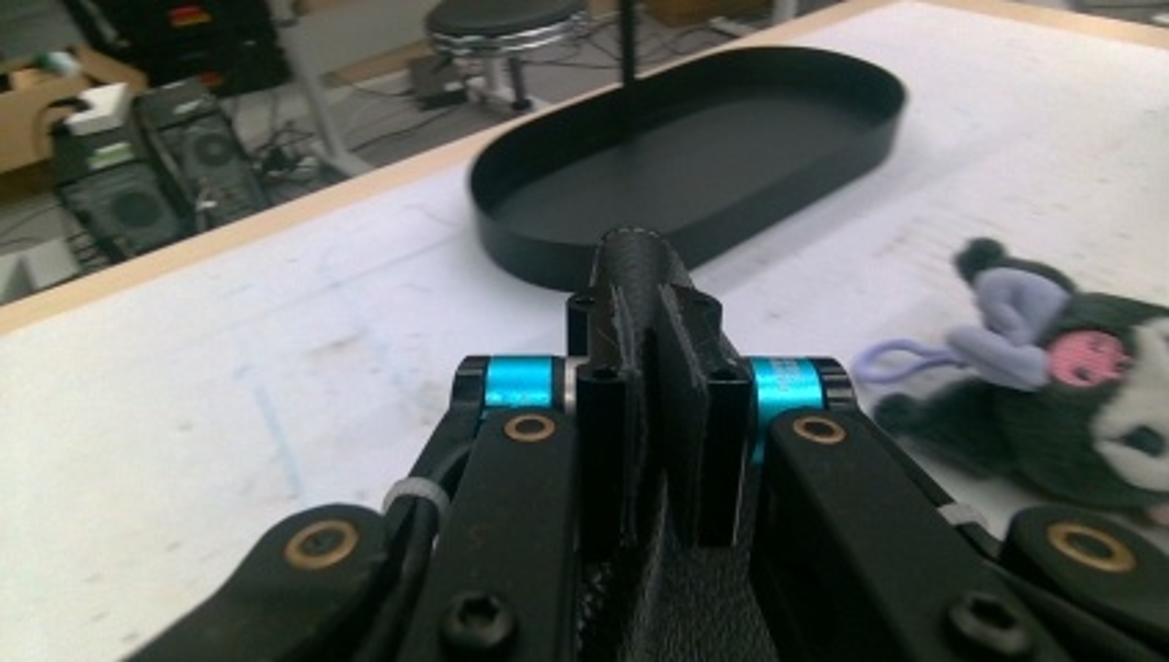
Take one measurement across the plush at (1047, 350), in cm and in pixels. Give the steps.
Real size ≈ 6.9 cm
Edge pixels: (1001, 473), (1072, 285)
Size in the image = √((1072 - 1001)² + (473 - 285)²) = 201 px
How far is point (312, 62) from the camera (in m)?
1.629
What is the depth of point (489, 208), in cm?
36.1
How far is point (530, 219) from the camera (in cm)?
35.5
